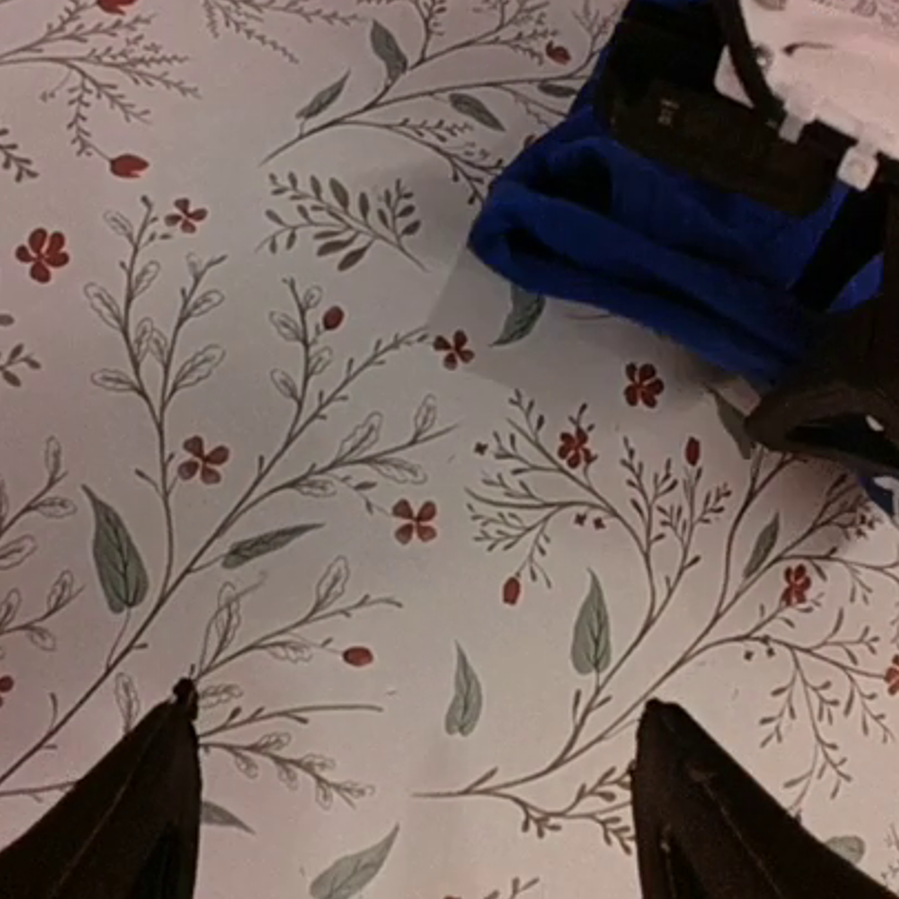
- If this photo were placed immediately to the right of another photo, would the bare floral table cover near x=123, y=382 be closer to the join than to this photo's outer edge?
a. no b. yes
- b
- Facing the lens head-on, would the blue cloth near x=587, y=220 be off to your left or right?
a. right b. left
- b
